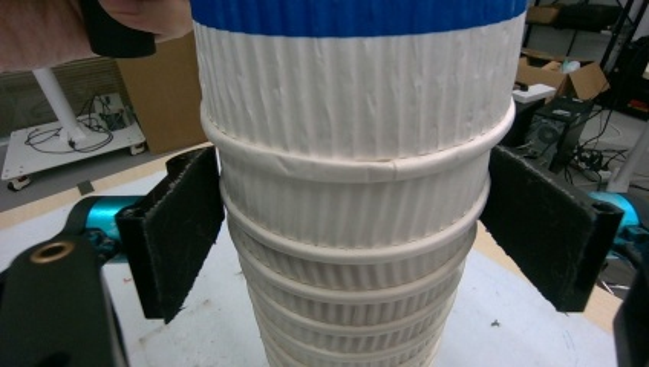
which one is more distant the spot at x=547, y=40 or the spot at x=384, y=155 the spot at x=547, y=40
which one is more distant the spot at x=95, y=236 or the spot at x=123, y=178 the spot at x=123, y=178
which one is more distant the spot at x=495, y=291 or the spot at x=314, y=237 the spot at x=495, y=291
